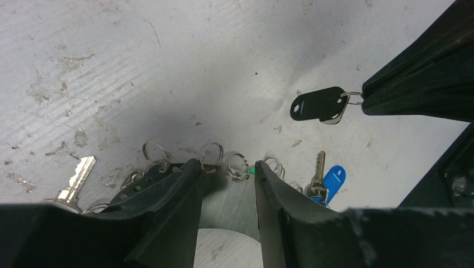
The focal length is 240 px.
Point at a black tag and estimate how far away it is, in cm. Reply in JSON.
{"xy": [318, 104], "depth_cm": 16.5}
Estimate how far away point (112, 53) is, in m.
0.15
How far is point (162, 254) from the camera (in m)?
0.07
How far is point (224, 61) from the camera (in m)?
0.18
